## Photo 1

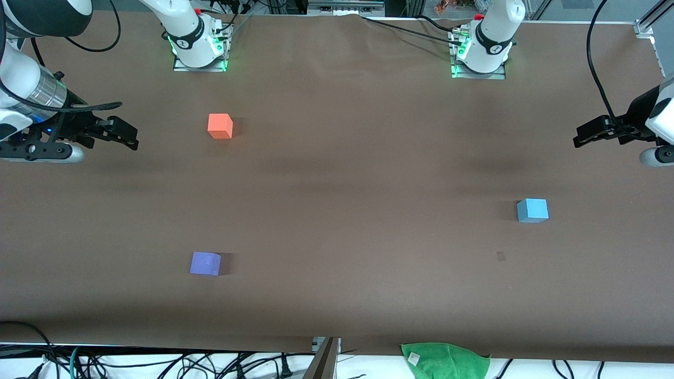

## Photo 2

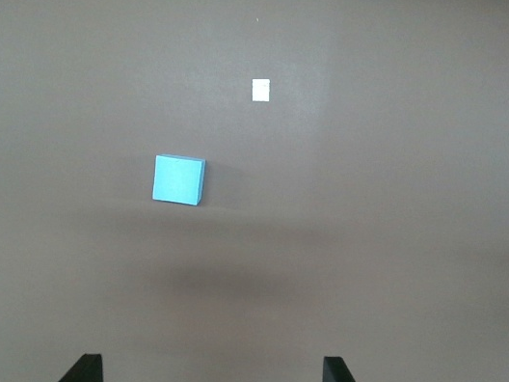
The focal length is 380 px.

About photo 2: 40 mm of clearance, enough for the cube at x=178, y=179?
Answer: nope
